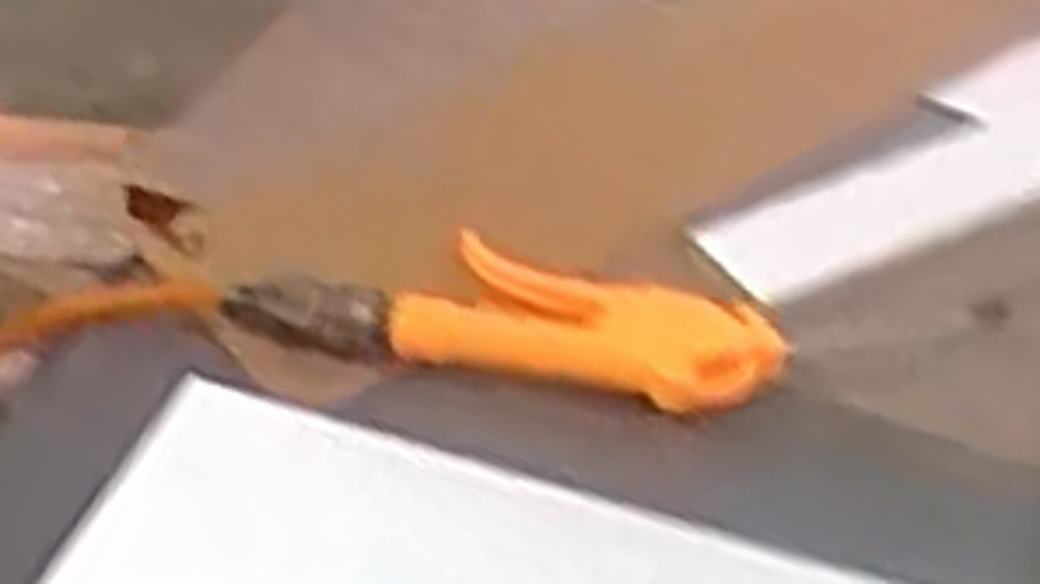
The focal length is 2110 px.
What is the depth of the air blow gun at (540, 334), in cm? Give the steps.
Edges: (241, 284), (783, 370)
Physical size: about 20.5 cm
Size in the image = sqrt((783 - 241)^2 + (370 - 284)^2) = 549 px
Distance = focal length * physical size / size in the image = 2110 * 20.5 / 549 = 78.8 cm
